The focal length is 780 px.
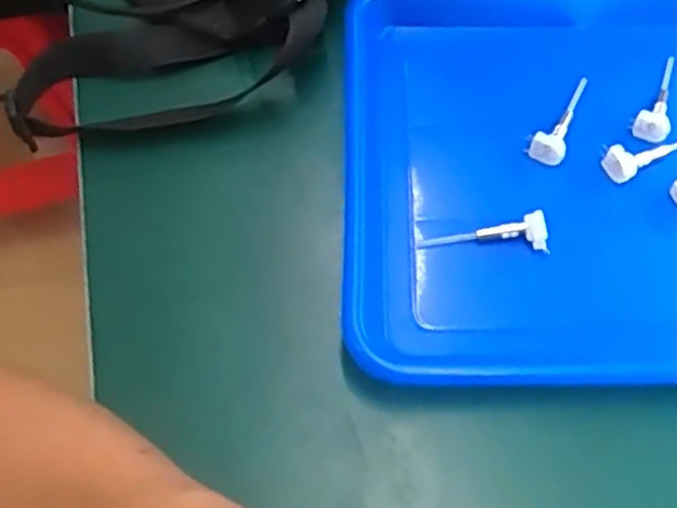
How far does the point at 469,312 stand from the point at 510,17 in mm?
193

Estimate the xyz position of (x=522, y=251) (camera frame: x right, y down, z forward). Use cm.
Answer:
(9.6, -0.2, 40.4)

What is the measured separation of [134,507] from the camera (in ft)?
0.945

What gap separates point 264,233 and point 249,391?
8.7cm

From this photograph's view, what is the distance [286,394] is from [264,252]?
79mm

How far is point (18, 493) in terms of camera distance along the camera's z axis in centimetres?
31.5

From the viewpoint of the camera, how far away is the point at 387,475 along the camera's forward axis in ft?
1.215

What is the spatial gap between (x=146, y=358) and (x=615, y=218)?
0.828 ft

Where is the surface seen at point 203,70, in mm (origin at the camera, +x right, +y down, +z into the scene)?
(-81, -112, 471)

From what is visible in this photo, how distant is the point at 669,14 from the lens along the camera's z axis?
0.461 m

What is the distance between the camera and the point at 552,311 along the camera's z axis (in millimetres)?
396

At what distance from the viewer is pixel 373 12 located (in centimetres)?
46.2

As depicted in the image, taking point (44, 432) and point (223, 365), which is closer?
point (44, 432)

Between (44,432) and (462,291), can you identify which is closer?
(44,432)

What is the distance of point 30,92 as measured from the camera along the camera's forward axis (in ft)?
1.565

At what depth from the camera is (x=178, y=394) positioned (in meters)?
0.383

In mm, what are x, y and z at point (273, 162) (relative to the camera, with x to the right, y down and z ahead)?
(-36, -52, 442)

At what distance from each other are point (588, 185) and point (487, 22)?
0.125 metres

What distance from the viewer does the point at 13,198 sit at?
3.597 feet

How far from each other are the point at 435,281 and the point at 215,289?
11.3cm

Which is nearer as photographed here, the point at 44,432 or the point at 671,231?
the point at 44,432
